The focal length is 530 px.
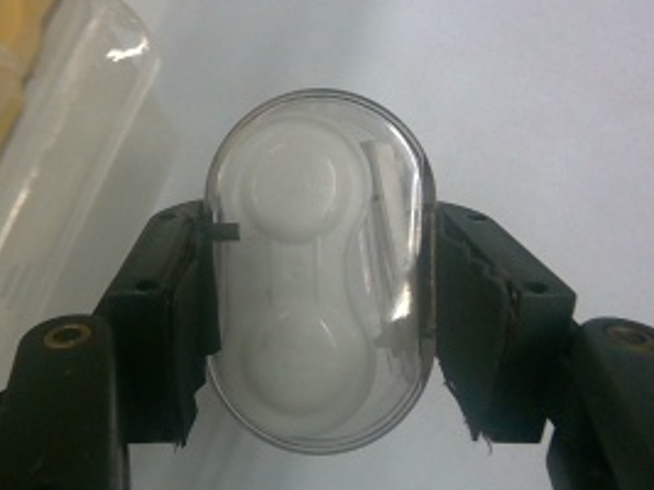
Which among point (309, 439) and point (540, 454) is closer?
point (309, 439)

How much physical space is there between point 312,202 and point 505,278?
30 mm

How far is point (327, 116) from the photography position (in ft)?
0.283

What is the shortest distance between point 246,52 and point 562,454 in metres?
0.183

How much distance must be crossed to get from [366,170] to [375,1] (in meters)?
0.150

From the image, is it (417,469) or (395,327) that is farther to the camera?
(417,469)

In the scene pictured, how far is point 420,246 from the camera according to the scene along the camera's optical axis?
88mm

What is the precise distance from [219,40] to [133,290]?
16.7 cm

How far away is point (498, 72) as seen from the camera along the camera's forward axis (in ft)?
0.671

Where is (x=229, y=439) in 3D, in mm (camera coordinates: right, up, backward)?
(-35, -68, -185)

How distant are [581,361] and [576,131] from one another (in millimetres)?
159

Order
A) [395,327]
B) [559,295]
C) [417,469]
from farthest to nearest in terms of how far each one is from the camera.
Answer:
[417,469], [395,327], [559,295]

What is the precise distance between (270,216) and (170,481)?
141mm

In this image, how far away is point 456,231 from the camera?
3.38 inches

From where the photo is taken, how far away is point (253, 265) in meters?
0.084

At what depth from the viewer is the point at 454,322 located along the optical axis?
8.3 centimetres

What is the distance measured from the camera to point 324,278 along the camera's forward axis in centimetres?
8.3

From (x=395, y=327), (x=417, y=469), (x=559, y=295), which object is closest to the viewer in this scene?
(x=559, y=295)

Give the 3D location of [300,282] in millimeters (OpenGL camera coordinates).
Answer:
(-4, -6, -83)

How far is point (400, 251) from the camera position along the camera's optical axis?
0.284 feet

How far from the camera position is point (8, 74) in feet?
0.610

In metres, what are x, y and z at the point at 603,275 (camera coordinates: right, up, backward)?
(0.094, -0.010, -0.194)

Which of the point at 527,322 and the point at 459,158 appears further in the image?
the point at 459,158
